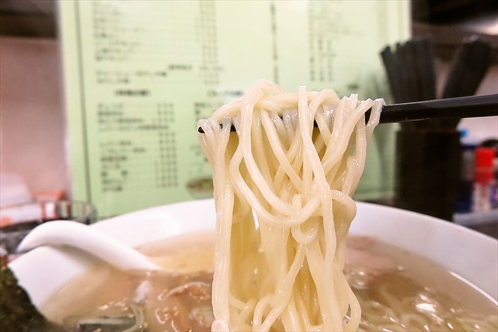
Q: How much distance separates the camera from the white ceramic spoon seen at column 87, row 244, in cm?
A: 38.7 centimeters
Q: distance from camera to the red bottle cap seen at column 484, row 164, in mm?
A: 577 millimeters
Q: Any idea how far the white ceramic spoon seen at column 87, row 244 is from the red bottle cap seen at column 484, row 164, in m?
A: 0.453 meters
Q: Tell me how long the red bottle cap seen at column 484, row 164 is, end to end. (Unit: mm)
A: 42 millimeters
